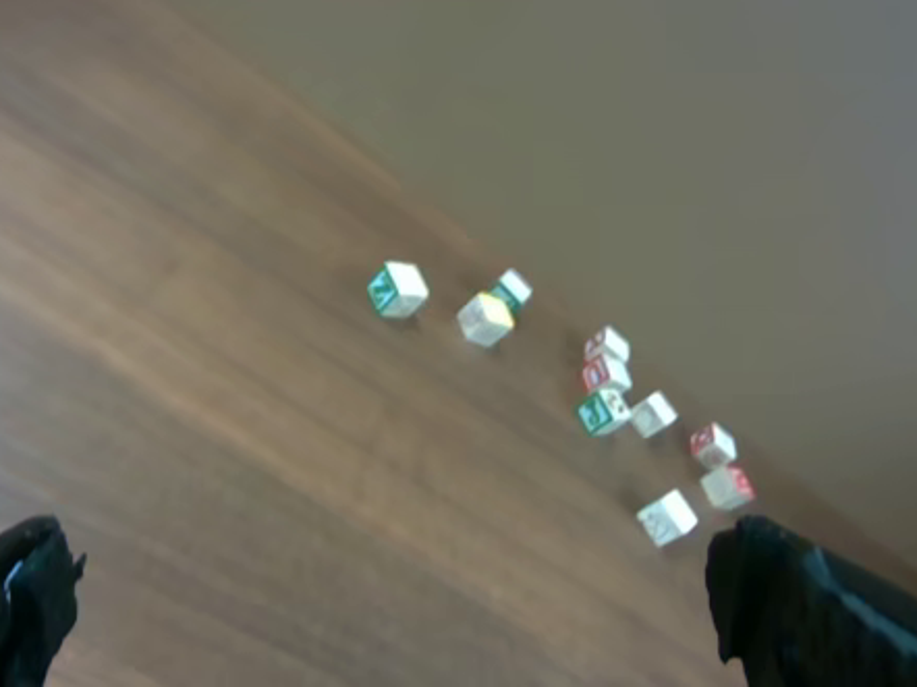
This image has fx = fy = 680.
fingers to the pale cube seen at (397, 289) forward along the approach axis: 38.0cm.
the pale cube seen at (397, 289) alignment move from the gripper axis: 0.3cm left, then 12.8cm down.
